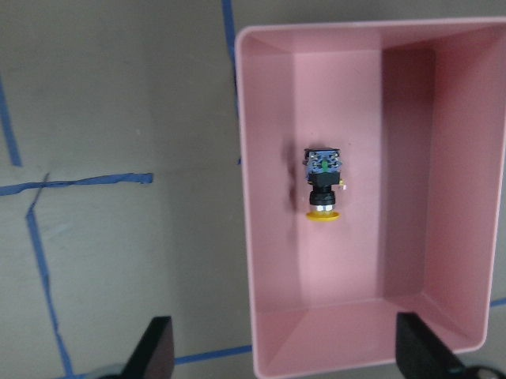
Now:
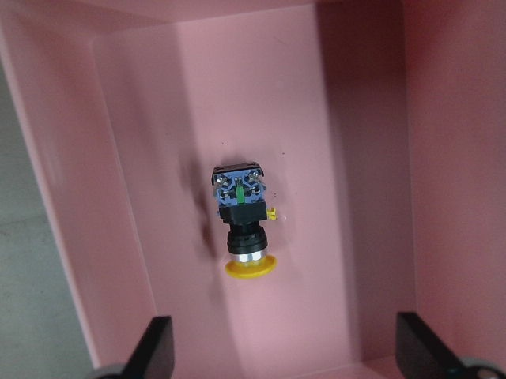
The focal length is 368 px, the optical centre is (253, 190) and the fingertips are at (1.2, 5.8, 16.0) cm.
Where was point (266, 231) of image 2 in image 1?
[335, 193]
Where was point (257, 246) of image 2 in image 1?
[330, 201]
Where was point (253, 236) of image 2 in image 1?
[329, 194]
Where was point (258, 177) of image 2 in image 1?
[337, 156]
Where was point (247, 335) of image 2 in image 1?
[308, 268]
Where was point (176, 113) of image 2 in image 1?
[285, 111]
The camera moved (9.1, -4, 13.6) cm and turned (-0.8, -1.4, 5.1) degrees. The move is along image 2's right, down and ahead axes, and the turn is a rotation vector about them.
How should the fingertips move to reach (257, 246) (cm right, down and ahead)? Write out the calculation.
Same point in image 1: (330, 201)
Lens distortion: small
With the camera's turn undone = (330, 201) rotated by (0.8, 1.4, -5.1) degrees = (340, 189)
Parallax in x = 340 - 257 = 83 px
Pixels from centre = 340 - 253 = 87 px
Depth = (focal length × move right - pixels from centre × move ahead) / parallax = (368 × 9.1 - 87 × 13.6) / 83 = (3348.8 - 1183.2) / 83 = 2165.6 / 83 = 26.1 cm
Right of the camera = (x - centre x) × depth / focal length = (257 - 253) × 26.1 / 368 = 0.3 cm
Down from the camera = (y - centre y) × depth / focal length = (246 - 190) × 26.1 / 368 = 4.0 cm
From the fingertips = (right, down, depth) - fingertips = (0.3, 4.0, 26.1) - (1.2, 5.8, 16.0) = (-0.9, -1.8, 10.1) cm
Between the fingers? no
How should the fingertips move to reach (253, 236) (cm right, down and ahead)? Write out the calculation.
Same point in image 1: (329, 194)
Lens distortion: small
With the camera's turn undone = (329, 194) rotated by (0.8, 1.4, -5.1) degrees = (338, 182)
Parallax in x = 338 - 253 = 85 px
Pixels from centre = 338 - 253 = 85 px
Depth = (focal length × move right - pixels from centre × move ahead) / parallax = (368 × 9.1 - 85 × 13.6) / 85 = (3348.8 - 1156) / 85 = 2192.8 / 85 = 25.8 cm
Right of the camera = (x - centre x) × depth / focal length = (253 - 253) × 25.8 / 368 = 0.0 cm
Down from the camera = (y - centre y) × depth / focal length = (236 - 190) × 25.8 / 368 = 3.2 cm
From the fingertips = (right, down, depth) - fingertips = (0.0, 3.2, 25.8) - (1.2, 5.8, 16.0) = (-1.2, -2.6, 9.8) cm
Between the fingers? no
